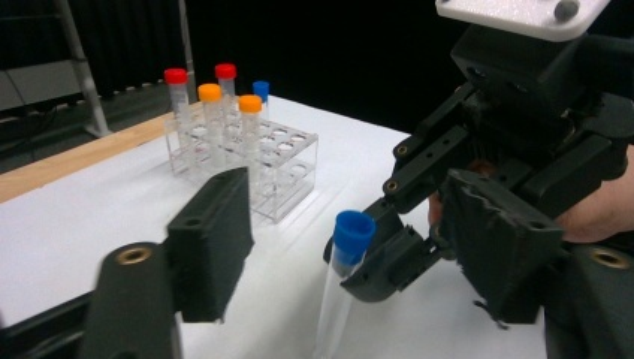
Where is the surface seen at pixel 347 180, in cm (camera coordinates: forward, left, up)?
(41.7, -4.1, -0.1)

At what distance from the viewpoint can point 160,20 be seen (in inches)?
85.27

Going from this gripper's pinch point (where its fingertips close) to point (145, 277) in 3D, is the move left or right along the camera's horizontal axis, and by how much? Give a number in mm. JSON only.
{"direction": "left", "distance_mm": 42}

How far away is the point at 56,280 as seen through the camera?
0.848ft

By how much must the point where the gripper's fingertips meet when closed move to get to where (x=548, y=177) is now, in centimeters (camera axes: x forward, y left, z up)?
(1.4, -8.1, 0.8)

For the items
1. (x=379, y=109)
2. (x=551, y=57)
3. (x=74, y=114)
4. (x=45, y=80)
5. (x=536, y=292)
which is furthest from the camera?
(x=74, y=114)

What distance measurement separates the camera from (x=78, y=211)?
1.073ft

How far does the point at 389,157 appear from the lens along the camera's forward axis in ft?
1.549

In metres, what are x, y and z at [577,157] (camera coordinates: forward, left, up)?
(0.125, -0.102, 0.008)

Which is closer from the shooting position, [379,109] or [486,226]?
[486,226]

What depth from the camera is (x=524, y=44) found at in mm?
119

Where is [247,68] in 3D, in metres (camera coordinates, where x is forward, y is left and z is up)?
(1.425, 0.301, 0.491)

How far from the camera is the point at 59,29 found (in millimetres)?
1650

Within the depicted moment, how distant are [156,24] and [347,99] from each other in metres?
1.768

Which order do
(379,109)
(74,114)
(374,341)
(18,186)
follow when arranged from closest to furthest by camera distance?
(374,341), (18,186), (379,109), (74,114)

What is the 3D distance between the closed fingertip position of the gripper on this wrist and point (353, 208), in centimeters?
26.1

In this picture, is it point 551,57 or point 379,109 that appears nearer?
point 551,57

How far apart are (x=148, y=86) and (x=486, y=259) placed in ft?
8.561

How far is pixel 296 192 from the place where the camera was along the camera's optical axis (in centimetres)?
37.6

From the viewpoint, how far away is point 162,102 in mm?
2070

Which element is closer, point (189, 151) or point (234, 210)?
point (234, 210)

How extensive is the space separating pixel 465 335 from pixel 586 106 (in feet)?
0.627

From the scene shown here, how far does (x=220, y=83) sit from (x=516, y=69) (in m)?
0.304

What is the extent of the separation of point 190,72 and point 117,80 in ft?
2.035

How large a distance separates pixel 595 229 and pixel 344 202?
23.4 cm

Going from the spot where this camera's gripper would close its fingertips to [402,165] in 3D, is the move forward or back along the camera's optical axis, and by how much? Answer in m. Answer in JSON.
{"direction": "forward", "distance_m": 0.062}

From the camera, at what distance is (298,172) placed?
0.357 meters
